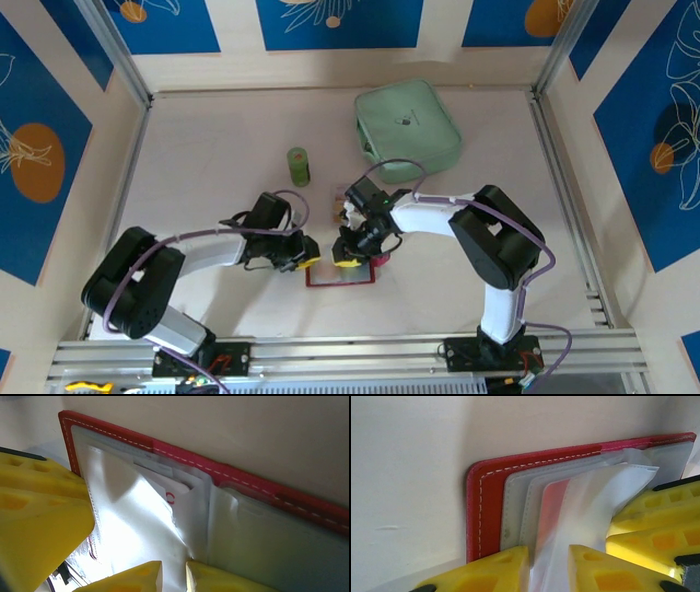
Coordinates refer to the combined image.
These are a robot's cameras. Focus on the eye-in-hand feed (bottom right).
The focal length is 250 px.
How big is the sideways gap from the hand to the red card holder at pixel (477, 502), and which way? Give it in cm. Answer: 2.1 centimeters to the left
